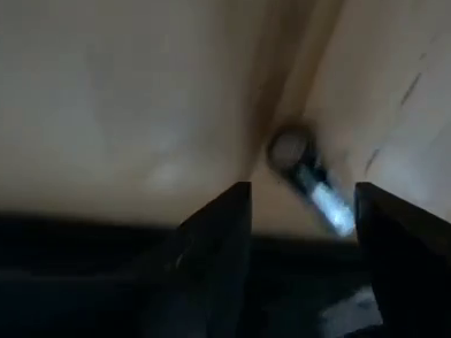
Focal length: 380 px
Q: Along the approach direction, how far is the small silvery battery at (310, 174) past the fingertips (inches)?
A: 0.3 inches
